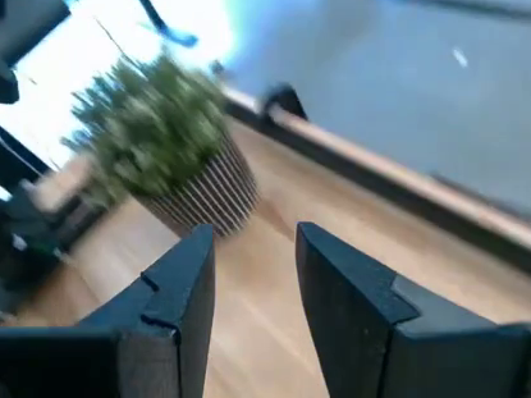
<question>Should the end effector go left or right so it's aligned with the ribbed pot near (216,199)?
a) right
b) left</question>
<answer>b</answer>
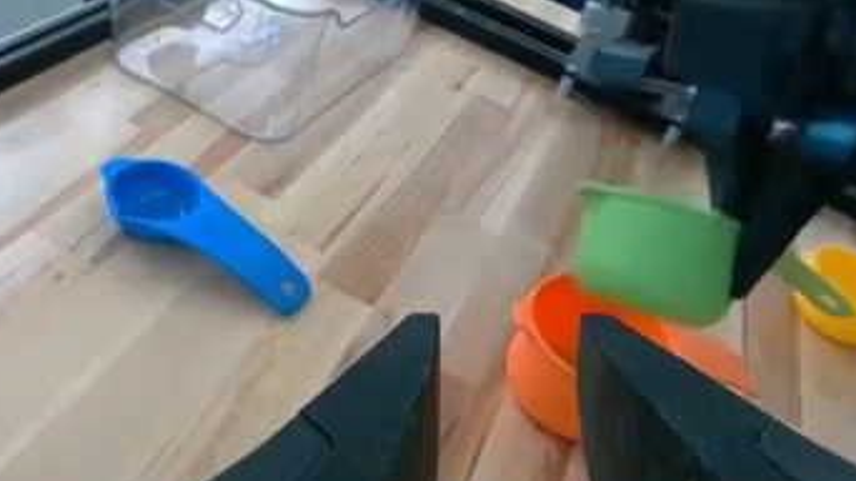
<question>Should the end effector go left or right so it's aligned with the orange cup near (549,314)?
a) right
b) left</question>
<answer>a</answer>
